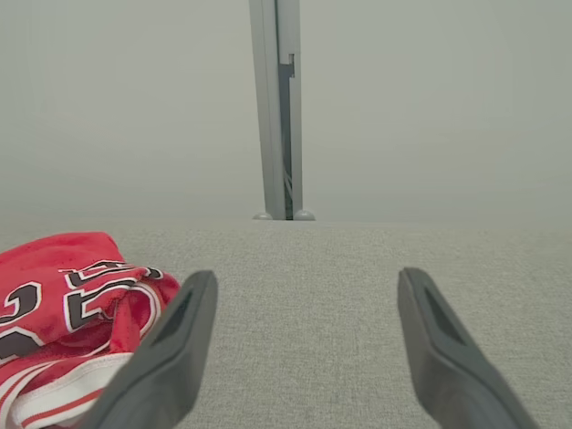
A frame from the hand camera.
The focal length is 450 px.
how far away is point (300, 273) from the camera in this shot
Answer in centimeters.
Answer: 38.4 cm
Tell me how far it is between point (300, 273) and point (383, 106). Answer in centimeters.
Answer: 42.1 cm
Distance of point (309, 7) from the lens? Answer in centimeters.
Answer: 66.8 cm
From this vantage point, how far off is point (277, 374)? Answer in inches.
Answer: 10.8 in
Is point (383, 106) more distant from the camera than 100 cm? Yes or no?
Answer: no
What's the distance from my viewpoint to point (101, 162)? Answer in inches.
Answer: 31.4 in
